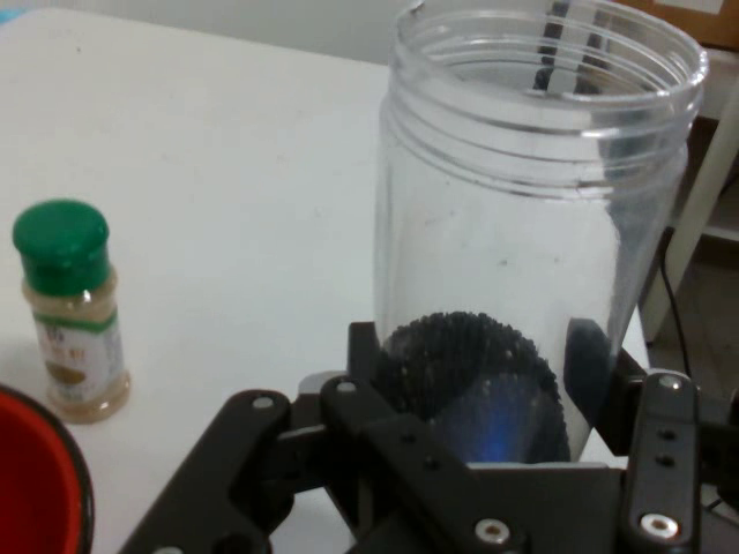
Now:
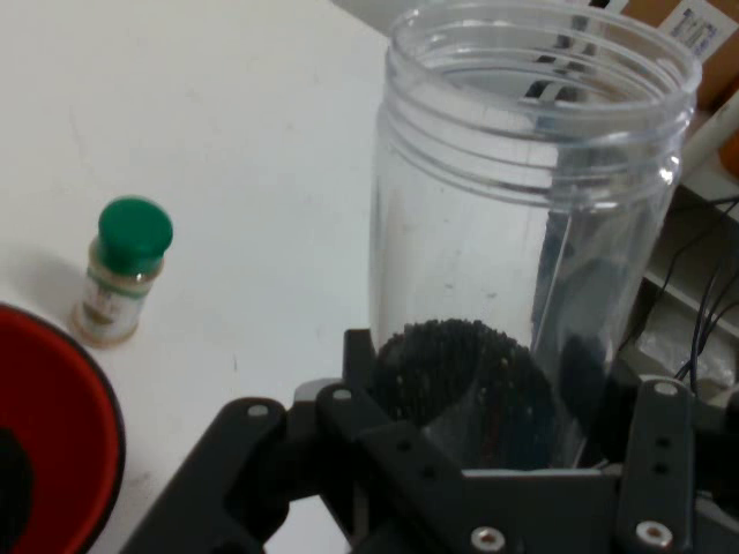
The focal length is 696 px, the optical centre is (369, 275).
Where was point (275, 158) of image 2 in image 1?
[268, 192]
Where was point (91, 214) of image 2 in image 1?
hidden
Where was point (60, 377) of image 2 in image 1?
[12, 445]
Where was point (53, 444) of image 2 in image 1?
[30, 540]
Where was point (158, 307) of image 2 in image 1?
[157, 363]
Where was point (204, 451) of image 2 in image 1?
on the gripper
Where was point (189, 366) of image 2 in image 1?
[207, 416]
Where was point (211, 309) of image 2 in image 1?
[223, 350]
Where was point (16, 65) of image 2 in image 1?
out of view
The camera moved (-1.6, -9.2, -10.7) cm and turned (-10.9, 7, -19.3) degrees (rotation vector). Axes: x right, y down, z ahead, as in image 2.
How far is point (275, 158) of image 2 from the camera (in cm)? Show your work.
In image 1: (268, 192)
Lens distortion: small
Corrected for the turn = (268, 192) rotated by (10.9, -7, 19.3) degrees = (233, 5)
Shift in y = 5 - 158 = -153 px
Pixels from centre = 5 - 275 = -270 px
Depth = (focal length · move down - pixels from centre · move ahead) / shift = (696 · (-9.2) - (-270) · (-10.7)) / (-153) = (-6403.2 - 2889) / (-153) = -9292.2 / (-153) = 60.7 cm
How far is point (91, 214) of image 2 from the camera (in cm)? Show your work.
In image 1: hidden, so can't triangulate
Depth ≈ 48.7 cm
